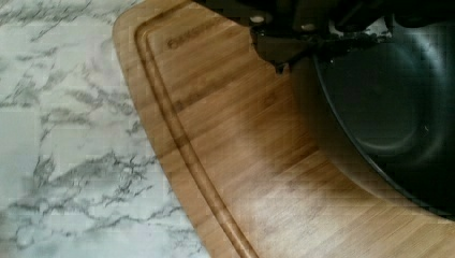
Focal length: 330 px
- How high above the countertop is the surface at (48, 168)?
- around 0.0 centimetres
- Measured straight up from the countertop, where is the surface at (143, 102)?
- around 1.8 centimetres
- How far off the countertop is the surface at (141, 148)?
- around 0.0 centimetres
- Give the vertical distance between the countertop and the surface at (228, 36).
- around 1.8 centimetres
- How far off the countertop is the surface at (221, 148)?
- around 1.7 centimetres
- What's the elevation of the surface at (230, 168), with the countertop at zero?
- around 1.7 centimetres
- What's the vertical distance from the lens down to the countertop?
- around 24.4 centimetres
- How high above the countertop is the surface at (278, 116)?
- around 1.7 centimetres
